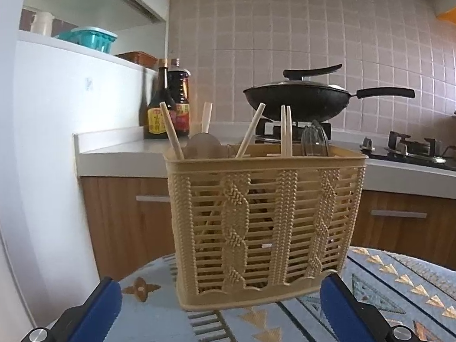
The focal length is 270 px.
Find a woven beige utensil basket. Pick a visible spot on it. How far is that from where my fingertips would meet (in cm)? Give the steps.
Where the fingertips would meet: at (221, 277), depth: about 13.1 cm
Woven beige utensil basket: at (264, 226), depth: about 22.1 cm
Forward = object depth - fingertip depth = 22.1 - 13.1 = 9.0 cm
Right of the fingertips: about 3.6 cm
Down from the fingertips: about -1.9 cm
Distance = sqrt(forward^2 + right^2 + down^2) = sqrt(9.0^2 + 3.6^2 + (-1.9)^2) = 9.9 cm
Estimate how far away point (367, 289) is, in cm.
25.8
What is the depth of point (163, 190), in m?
0.516
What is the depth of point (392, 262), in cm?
30.0
